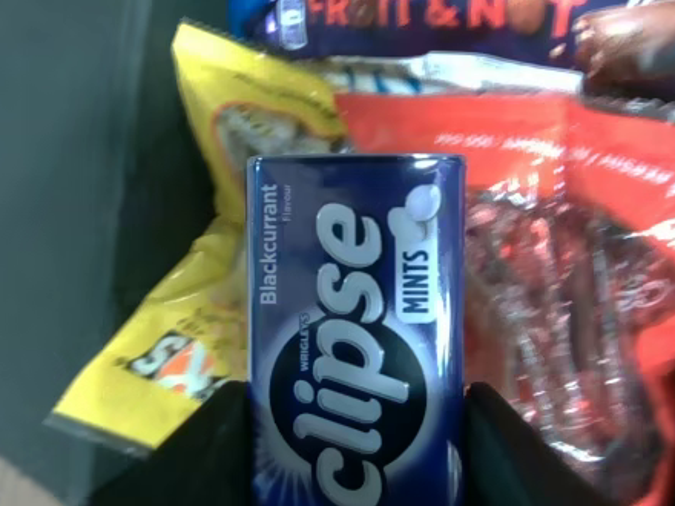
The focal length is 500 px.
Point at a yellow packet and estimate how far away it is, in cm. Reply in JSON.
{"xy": [258, 101], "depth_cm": 15.5}
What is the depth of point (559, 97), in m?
0.104
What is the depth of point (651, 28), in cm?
9.6
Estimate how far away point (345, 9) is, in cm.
13.4
